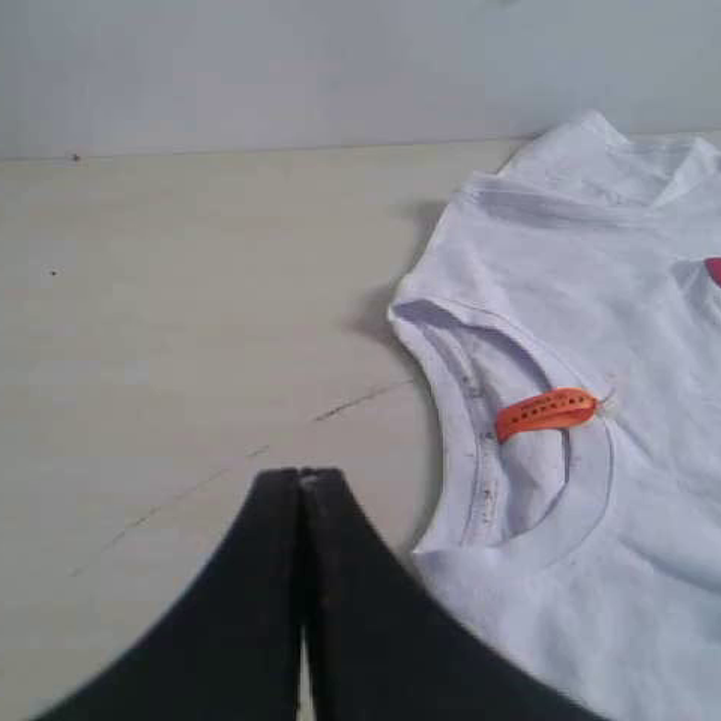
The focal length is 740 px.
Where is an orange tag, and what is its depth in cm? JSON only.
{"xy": [565, 406], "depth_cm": 36.1}
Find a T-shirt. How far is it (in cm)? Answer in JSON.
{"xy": [601, 549], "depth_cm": 31.0}
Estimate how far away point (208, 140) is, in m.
0.678
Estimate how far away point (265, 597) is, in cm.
7.9
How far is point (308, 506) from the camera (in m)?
0.100
